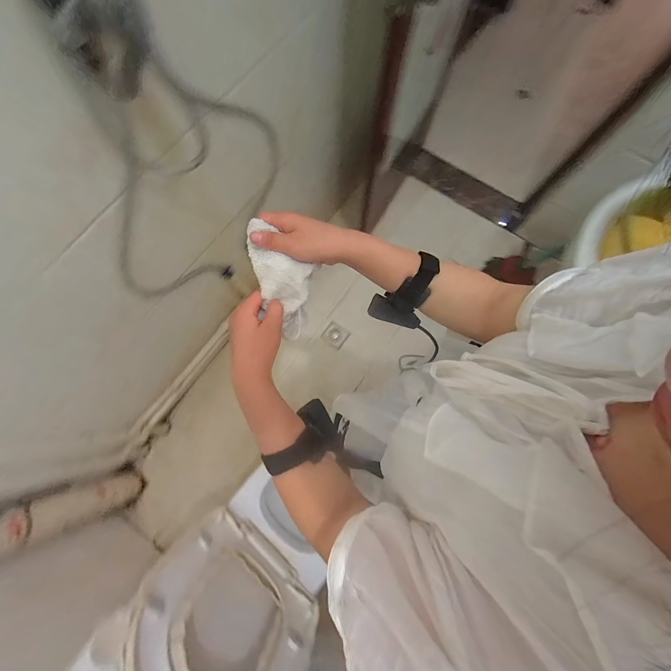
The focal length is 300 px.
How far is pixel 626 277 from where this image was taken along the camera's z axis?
0.777 feet

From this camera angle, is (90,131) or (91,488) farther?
(91,488)

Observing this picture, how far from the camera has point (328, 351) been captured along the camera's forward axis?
1.52 meters

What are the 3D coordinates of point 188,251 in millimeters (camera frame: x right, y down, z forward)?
(-443, -252, 909)

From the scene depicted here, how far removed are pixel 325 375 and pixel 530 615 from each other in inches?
56.83

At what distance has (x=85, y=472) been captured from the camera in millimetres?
1058

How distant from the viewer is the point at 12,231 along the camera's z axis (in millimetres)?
506

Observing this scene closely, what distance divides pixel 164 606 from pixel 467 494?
2.287 feet

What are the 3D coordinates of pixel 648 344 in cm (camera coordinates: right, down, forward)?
(19.8, 0.5, 19.2)

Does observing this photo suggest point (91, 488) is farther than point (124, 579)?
Yes

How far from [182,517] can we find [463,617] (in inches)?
59.73

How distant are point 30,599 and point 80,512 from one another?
27.1cm

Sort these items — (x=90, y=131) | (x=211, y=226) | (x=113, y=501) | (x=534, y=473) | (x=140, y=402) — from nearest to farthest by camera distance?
(x=534, y=473)
(x=90, y=131)
(x=211, y=226)
(x=140, y=402)
(x=113, y=501)

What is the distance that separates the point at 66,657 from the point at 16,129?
120.3cm

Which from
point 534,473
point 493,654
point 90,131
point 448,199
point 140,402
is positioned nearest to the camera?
point 493,654

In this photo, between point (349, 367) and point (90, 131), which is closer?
point (90, 131)

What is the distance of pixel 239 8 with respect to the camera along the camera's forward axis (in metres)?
0.86

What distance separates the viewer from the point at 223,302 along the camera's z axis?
47.81 inches

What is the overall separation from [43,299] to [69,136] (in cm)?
31.1

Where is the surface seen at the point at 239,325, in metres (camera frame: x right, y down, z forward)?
(-0.111, -0.012, 0.350)

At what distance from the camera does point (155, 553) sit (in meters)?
1.19

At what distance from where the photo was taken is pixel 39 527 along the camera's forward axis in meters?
0.93

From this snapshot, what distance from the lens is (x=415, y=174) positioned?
75.98 inches
